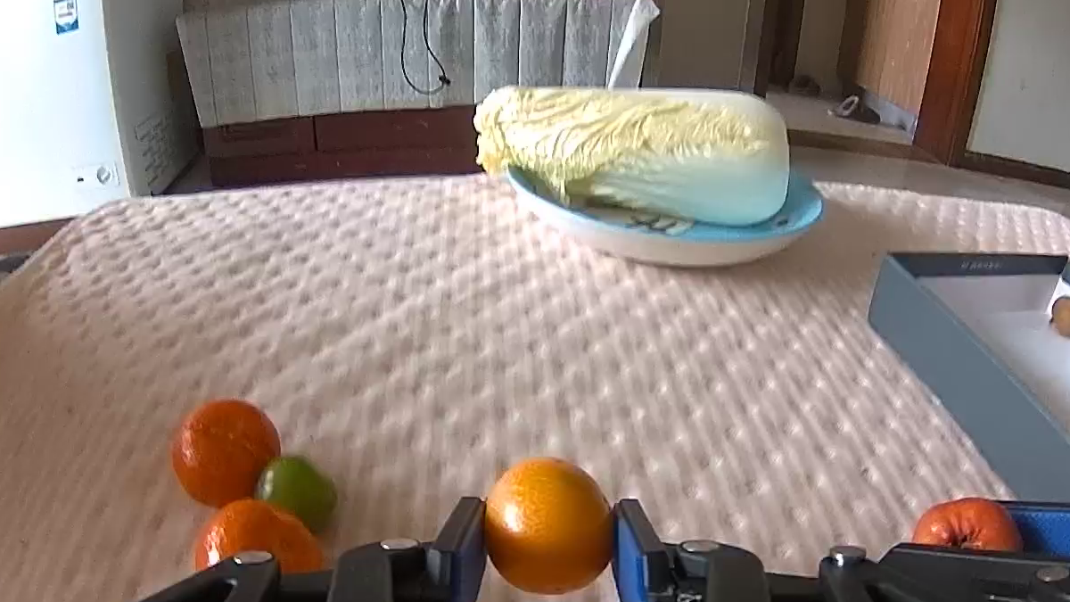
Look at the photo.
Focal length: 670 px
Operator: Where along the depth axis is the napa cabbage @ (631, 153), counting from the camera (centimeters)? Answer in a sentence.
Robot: In this image, the depth of the napa cabbage @ (631, 153) is roughly 38 centimeters.
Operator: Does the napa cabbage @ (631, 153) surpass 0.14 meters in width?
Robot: No.
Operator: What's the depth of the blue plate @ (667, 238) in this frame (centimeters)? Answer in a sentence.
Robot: The distance from the camera to the blue plate @ (667, 238) is 34 centimeters.
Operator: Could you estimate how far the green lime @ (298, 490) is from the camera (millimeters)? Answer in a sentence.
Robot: From the viewpoint of this photo, the green lime @ (298, 490) is 199 millimeters away.
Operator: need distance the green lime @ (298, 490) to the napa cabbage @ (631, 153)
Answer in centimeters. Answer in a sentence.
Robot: The segment joining the green lime @ (298, 490) and the napa cabbage @ (631, 153) has a length of 28 centimeters.
